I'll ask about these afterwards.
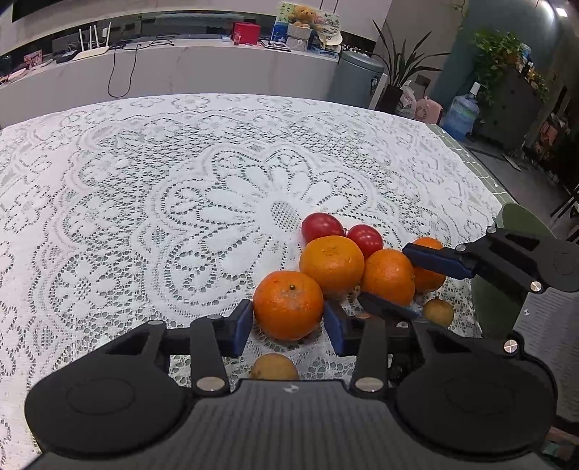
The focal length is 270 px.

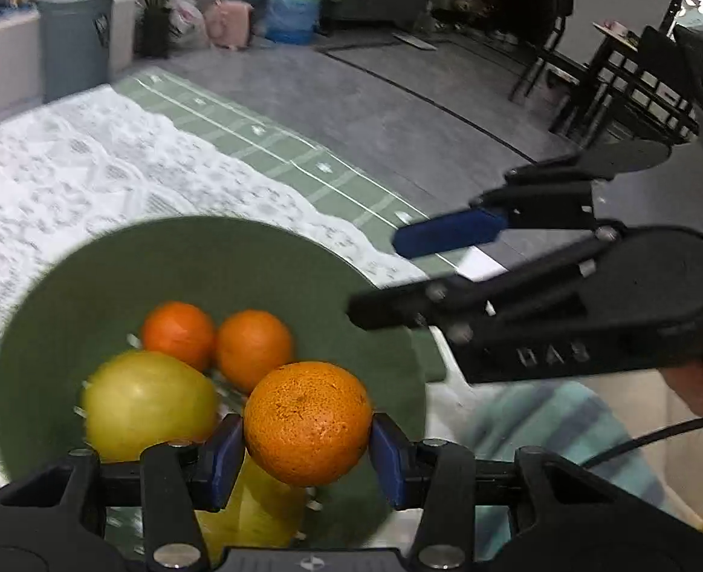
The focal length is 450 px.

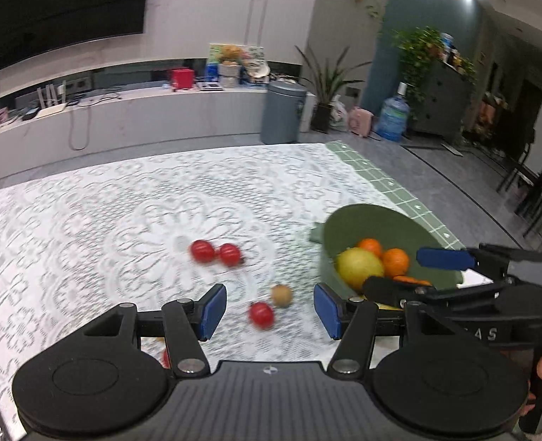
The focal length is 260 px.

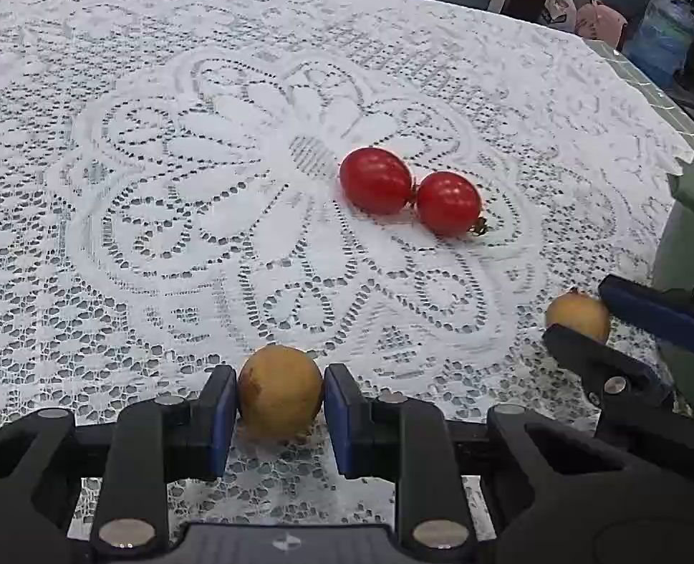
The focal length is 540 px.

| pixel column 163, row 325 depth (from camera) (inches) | 7.3 |
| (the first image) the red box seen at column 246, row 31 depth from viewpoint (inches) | 44.7 |
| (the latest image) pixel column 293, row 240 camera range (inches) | 9.1 |
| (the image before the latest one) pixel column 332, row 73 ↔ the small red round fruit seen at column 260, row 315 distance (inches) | 82.6 |
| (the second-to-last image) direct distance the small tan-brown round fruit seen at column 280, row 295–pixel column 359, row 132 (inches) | 84.9 |
